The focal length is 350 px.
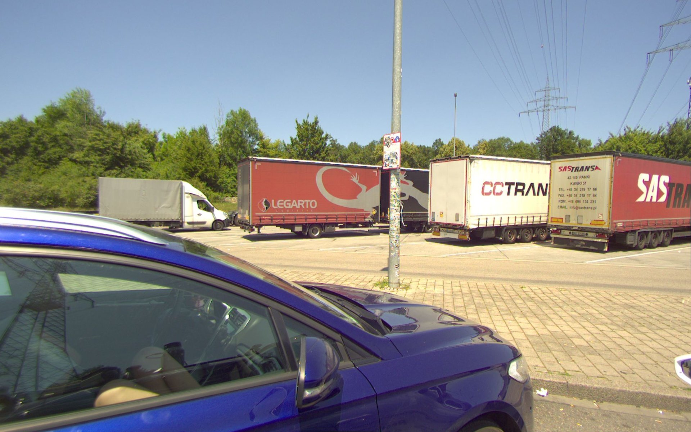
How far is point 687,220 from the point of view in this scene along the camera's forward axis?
18.6m

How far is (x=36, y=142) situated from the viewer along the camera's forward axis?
3836 cm

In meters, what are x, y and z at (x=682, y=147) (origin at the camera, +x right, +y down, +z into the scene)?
(33.68, -6.87, 35.66)

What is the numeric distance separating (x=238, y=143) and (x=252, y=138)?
1.72 meters

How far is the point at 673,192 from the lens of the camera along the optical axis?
56.7 feet

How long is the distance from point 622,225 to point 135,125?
41.8 meters

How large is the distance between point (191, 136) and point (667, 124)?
48.6 metres

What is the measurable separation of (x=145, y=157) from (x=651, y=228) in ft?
154

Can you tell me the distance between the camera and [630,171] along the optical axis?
15.1 m

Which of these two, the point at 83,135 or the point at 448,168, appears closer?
the point at 448,168

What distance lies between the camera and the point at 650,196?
1620cm

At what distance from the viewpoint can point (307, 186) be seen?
18793 millimetres

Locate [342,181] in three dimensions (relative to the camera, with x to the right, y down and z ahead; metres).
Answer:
(-0.29, -2.00, 19.88)

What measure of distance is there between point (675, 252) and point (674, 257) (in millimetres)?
1391

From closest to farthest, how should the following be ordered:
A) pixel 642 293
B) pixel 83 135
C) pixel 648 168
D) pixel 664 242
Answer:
pixel 642 293 < pixel 648 168 < pixel 664 242 < pixel 83 135

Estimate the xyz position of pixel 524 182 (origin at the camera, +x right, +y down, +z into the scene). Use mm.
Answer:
(8852, -1738, 17831)

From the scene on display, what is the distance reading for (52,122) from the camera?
43.2 metres

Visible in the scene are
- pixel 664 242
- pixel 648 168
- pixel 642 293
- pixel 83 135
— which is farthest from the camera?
pixel 83 135

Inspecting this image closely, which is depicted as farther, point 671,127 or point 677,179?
point 671,127

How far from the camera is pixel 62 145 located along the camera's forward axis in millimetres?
41989

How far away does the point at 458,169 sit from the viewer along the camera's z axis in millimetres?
16080

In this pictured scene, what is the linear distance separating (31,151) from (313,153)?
99.0 ft

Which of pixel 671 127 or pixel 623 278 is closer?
pixel 623 278
